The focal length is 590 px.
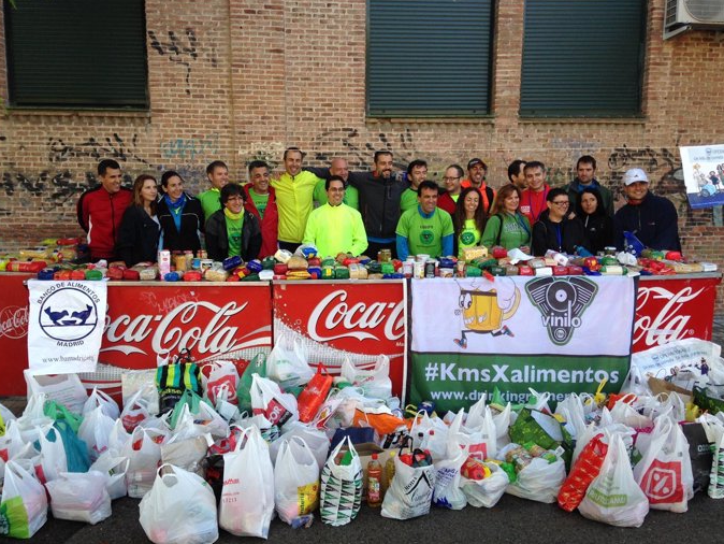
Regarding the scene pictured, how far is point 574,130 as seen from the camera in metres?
9.38

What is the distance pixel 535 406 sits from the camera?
4863 millimetres

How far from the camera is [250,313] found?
17.6 ft

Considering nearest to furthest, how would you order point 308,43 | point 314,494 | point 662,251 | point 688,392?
1. point 314,494
2. point 688,392
3. point 662,251
4. point 308,43

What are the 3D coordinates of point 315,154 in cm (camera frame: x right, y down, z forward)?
(-71, -179, 903)

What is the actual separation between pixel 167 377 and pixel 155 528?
1638 millimetres

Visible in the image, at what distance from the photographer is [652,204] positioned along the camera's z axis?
6.63m

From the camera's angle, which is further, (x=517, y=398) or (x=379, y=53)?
(x=379, y=53)

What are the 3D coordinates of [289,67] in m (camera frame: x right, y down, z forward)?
(-1.08, -3.05, 8.86)

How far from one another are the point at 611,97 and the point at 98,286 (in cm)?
825

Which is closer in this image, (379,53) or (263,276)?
(263,276)

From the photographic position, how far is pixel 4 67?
28.6 feet

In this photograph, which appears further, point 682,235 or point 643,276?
point 682,235

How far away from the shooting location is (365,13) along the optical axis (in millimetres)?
8936

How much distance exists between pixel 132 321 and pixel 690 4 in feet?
29.1

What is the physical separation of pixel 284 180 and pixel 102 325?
9.49ft

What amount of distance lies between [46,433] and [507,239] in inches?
179

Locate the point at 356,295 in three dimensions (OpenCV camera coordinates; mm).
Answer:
(-54, 209, 5394)

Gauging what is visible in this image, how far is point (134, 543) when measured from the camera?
11.9 feet

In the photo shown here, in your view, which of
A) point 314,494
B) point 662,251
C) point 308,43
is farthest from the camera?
point 308,43

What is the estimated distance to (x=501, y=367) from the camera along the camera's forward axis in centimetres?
534

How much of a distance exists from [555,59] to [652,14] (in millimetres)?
1553

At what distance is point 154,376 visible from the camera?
5.12m
